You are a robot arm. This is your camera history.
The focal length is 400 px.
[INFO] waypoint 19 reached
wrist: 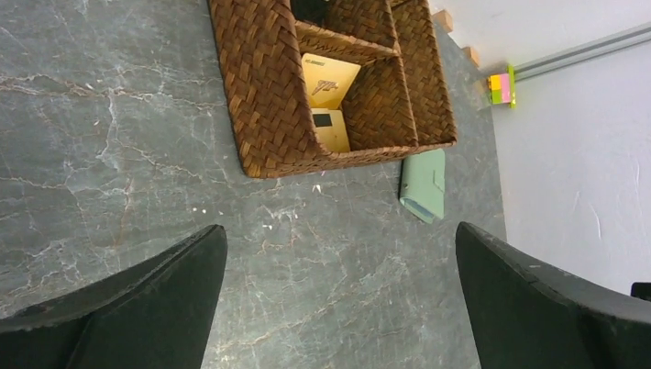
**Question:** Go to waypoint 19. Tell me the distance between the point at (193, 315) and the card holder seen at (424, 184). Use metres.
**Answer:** 0.419

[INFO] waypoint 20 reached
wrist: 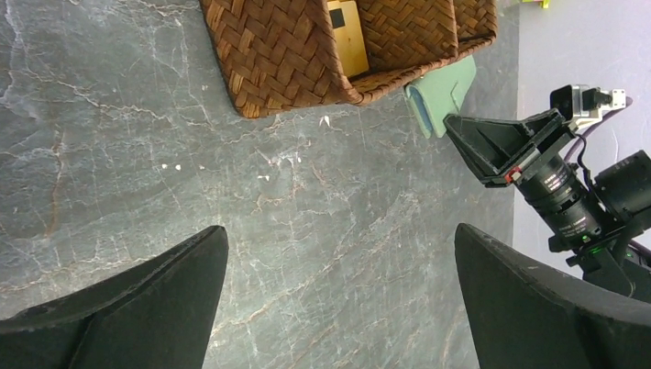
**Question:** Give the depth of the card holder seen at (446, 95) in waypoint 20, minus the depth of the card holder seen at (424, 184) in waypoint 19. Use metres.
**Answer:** -0.086

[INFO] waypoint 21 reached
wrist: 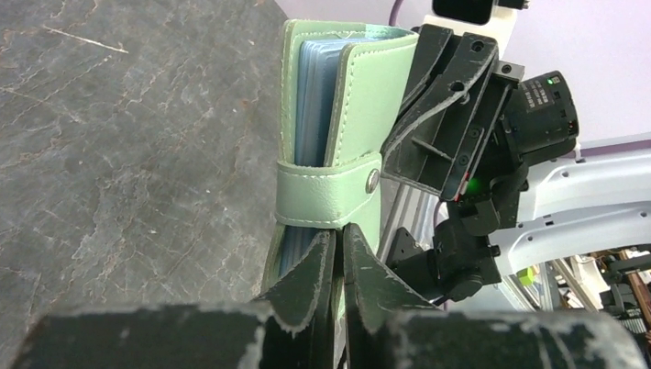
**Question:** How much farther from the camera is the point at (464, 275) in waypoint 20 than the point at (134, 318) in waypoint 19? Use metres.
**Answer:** 0.045

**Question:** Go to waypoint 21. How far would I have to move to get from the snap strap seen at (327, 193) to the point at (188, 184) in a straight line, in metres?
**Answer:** 0.275

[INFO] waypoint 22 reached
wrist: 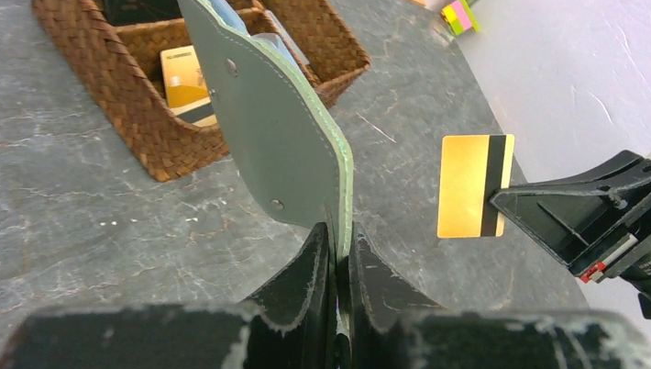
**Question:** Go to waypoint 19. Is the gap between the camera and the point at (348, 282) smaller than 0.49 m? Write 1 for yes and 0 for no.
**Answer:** 1

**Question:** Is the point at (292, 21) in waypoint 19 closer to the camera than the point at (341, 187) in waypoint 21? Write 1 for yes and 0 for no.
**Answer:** 0

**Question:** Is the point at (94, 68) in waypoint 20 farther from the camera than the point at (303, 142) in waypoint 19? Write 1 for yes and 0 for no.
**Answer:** 0

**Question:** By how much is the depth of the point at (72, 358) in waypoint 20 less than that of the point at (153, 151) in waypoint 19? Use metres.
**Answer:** 0.189

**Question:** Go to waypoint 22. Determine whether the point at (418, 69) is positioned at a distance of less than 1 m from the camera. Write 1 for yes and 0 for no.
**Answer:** 1

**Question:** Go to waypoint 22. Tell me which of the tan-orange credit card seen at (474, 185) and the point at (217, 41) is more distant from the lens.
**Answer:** tan-orange credit card seen at (474, 185)

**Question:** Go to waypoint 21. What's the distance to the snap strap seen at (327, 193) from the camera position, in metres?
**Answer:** 0.132

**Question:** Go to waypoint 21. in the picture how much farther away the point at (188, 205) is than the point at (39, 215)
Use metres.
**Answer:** 0.088

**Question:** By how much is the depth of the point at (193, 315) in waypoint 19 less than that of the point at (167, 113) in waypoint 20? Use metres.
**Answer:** 0.080

